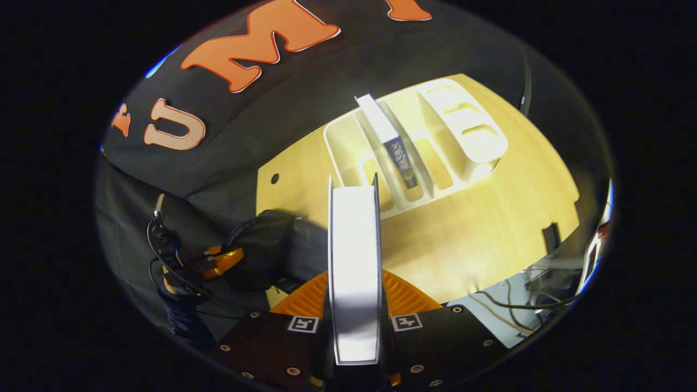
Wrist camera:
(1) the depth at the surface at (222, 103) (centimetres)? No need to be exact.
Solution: approx. 35 cm
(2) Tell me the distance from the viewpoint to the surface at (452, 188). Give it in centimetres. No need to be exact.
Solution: approx. 37 cm
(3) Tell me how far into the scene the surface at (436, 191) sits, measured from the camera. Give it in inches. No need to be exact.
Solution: approx. 15 in
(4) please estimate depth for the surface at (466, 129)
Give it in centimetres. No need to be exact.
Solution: approx. 25 cm
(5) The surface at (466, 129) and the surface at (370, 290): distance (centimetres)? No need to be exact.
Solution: approx. 34 cm
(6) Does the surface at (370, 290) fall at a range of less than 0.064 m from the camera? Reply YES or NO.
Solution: NO
